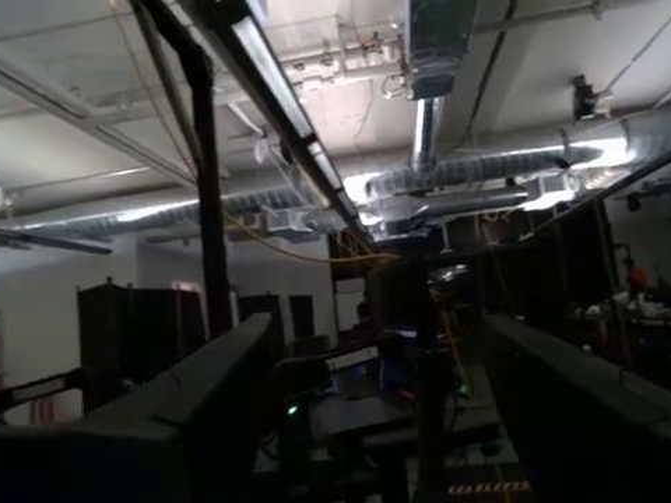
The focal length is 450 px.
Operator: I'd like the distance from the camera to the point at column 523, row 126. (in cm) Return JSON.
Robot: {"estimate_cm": 457}
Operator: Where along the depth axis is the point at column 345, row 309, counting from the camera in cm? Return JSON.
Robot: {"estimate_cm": 597}
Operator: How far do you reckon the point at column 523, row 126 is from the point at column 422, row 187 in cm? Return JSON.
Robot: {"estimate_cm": 118}
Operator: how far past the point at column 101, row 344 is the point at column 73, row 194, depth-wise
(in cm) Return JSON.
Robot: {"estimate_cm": 157}
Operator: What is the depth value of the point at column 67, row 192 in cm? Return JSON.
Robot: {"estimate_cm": 485}
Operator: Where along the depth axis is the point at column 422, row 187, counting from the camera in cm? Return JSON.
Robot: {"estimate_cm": 494}
